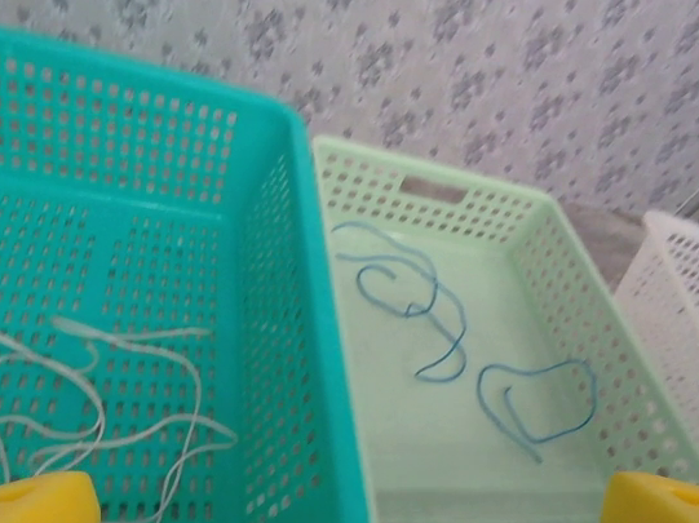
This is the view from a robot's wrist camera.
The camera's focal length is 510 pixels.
(1) If I poke the teal basket at (x=115, y=194) on its left side, will it slide toward the centre of the photo?
(1) yes
(2) no
Solution: (1)
(2) Where would you grab the teal basket at (x=115, y=194), its right or left side, to pull it out toward the nearest side edge of the image?
(1) right
(2) left
Solution: (2)
(3) Would the NumPy slice img[:, :img.shape[1] // 2] include the part of the pale green basket at (x=461, y=502)?
(1) no
(2) yes
Solution: (1)
